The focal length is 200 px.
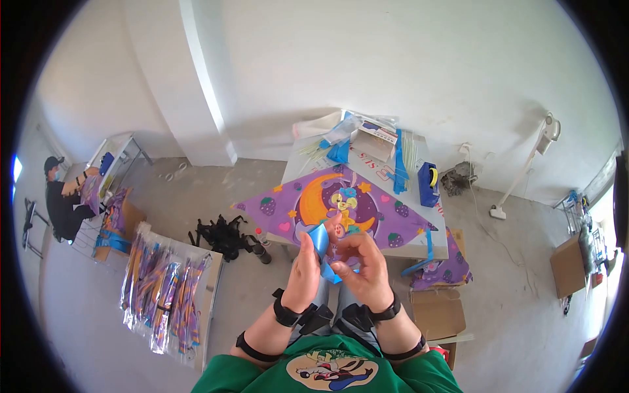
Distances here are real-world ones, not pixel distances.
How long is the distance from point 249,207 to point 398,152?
0.786 m

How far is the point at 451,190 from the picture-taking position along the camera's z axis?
1400 mm

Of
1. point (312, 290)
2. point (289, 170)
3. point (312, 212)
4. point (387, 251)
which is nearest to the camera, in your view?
point (312, 290)

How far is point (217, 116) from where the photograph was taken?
109.2 centimetres

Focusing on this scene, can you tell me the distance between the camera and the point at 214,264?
3.306 ft

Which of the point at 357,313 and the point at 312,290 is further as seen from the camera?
the point at 357,313

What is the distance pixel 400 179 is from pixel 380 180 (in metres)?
0.102

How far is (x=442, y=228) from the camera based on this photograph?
0.780 metres

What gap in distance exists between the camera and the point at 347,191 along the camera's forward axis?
87.9 centimetres

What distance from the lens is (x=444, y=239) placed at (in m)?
0.761

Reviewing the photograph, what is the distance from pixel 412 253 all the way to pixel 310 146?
0.698m

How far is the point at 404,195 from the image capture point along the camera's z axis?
870mm

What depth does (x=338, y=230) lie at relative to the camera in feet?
2.564

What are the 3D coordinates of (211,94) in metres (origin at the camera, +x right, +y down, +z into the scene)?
(-0.675, -0.655, 0.975)

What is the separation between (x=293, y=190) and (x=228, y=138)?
769 millimetres

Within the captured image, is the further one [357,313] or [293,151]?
[293,151]

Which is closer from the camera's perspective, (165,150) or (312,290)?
(312,290)

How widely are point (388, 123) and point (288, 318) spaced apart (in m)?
1.127

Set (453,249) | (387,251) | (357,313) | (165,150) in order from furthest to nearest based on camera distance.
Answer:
(165,150) > (453,249) > (387,251) > (357,313)

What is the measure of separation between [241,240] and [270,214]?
1.601 feet

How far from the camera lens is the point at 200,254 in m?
1.010

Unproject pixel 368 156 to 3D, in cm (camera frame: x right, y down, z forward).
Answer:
(23.6, -22.9, 98.7)

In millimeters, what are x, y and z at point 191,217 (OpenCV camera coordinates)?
(-951, 114, 1244)
